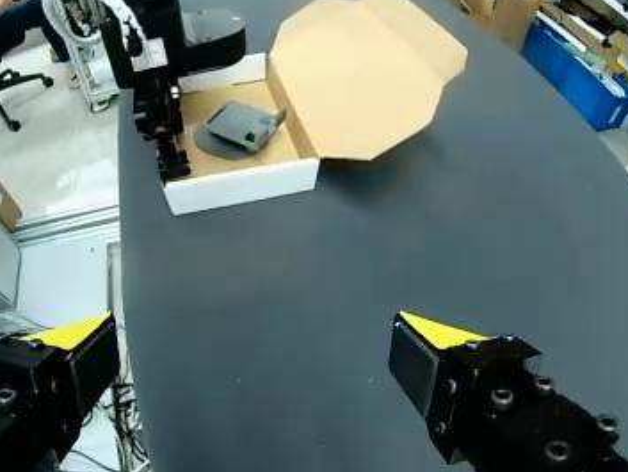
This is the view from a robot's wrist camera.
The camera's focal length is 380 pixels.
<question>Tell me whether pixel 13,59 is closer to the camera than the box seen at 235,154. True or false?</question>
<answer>False.</answer>
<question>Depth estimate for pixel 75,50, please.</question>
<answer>119.2 cm.</answer>
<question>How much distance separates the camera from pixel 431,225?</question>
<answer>35.6 cm.</answer>
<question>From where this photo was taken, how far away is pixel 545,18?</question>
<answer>187.6 cm.</answer>
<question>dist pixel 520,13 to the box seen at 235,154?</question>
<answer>244.2 cm.</answer>
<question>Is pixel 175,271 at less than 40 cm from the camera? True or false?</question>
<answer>True.</answer>
